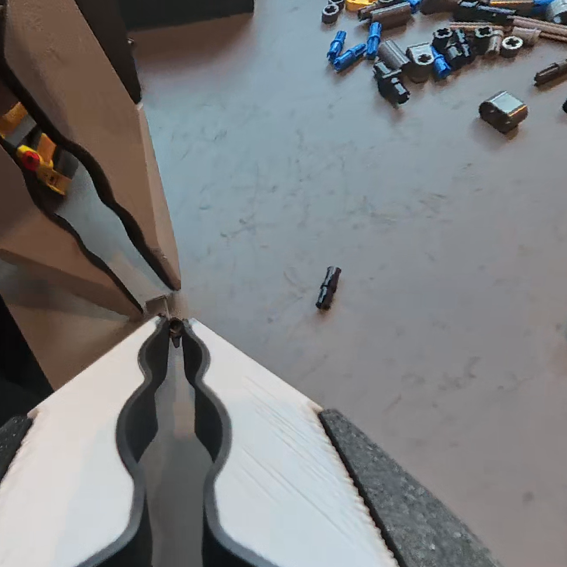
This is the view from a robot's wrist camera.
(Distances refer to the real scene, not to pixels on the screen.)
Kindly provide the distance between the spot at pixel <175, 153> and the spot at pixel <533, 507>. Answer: about 0.189 m
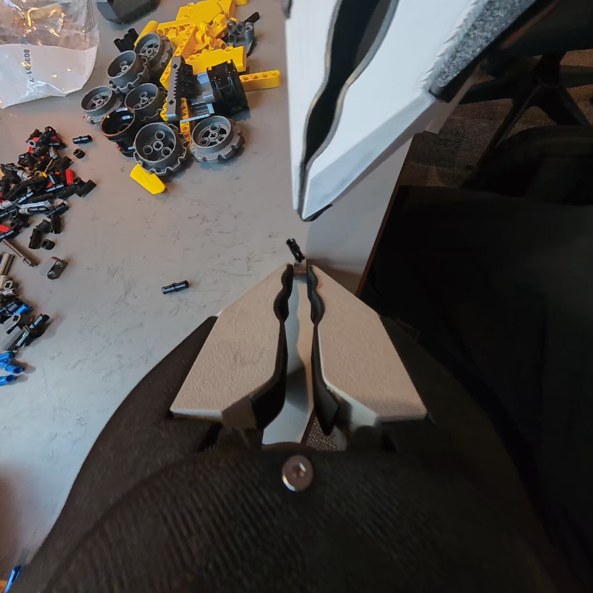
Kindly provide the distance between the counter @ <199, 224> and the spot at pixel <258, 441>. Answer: about 0.143 m
